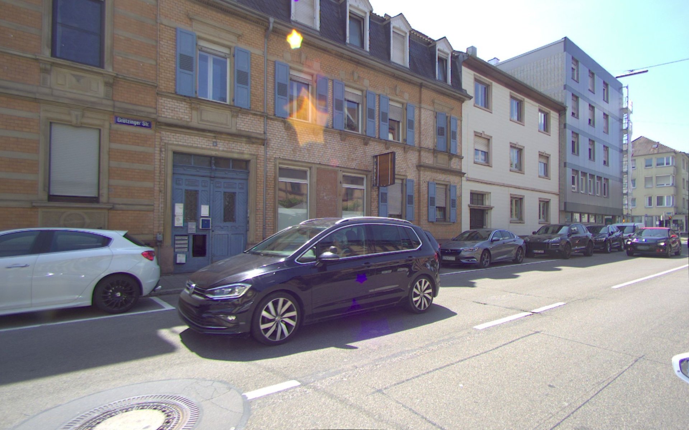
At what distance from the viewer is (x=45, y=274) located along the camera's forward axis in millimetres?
5434

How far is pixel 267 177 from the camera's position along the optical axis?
1186 cm

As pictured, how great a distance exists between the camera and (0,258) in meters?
5.12

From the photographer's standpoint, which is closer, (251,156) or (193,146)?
(193,146)

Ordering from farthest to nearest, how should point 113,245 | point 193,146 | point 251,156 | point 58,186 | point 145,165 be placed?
point 251,156 → point 193,146 → point 145,165 → point 58,186 → point 113,245

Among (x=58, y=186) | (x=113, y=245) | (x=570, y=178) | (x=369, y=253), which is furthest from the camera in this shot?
(x=570, y=178)

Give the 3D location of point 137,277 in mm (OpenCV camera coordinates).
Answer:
(-3718, 1021, 6281)

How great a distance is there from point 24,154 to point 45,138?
534 mm

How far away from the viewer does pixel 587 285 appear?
8349 mm

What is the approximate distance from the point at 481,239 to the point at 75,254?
11927 millimetres

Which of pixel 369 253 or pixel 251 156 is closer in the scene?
pixel 369 253

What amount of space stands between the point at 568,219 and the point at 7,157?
31720 millimetres

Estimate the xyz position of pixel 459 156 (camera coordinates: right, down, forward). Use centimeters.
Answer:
(585, -310, 1844)

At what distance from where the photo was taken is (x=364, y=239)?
604 centimetres

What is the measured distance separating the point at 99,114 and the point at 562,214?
2921 centimetres

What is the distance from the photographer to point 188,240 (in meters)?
10.5

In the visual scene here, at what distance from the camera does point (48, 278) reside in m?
5.43

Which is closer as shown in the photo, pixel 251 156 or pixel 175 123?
pixel 175 123

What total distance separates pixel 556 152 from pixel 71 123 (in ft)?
93.0

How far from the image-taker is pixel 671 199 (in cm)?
5462

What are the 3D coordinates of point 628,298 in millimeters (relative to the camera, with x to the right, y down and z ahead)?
(5540, 1529, 6955)

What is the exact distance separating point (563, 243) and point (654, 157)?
53.9m

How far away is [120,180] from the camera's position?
362 inches
